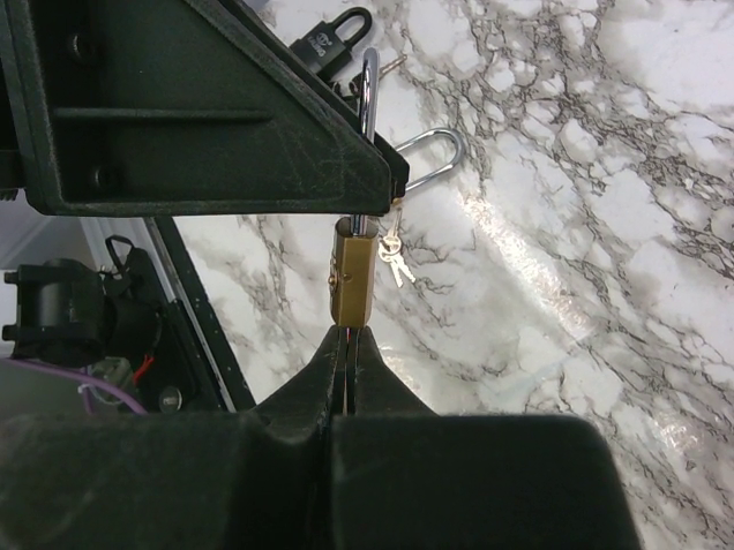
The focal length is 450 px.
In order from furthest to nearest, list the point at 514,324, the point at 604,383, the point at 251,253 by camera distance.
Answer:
the point at 251,253 → the point at 514,324 → the point at 604,383

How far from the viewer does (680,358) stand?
303mm

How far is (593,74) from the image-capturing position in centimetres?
36.5

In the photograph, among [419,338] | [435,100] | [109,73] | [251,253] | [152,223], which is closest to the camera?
[109,73]

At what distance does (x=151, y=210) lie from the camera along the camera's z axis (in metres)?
0.111

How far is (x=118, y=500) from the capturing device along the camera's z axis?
3.1 centimetres

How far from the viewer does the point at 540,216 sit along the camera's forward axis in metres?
0.360

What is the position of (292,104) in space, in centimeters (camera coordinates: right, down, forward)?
(-1.8, -4.1, 10.9)

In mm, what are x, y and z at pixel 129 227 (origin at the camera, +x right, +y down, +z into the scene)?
(-294, -59, 560)

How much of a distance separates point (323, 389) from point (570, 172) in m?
0.333

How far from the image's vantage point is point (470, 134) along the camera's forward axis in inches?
15.71

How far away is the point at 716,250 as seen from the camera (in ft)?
1.007

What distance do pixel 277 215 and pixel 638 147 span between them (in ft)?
1.074

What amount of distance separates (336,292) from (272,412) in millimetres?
52

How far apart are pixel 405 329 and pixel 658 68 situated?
0.285 metres

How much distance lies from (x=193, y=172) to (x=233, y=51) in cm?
3.1

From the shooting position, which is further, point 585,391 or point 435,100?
point 435,100

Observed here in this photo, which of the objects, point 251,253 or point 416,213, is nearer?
point 416,213

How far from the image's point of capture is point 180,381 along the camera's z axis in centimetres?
46.8

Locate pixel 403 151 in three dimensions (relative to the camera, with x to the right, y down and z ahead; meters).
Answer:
(0.034, -0.115, 0.423)

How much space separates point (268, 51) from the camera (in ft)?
0.349

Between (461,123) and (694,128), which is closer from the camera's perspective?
(694,128)

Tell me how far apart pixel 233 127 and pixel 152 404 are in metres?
0.450
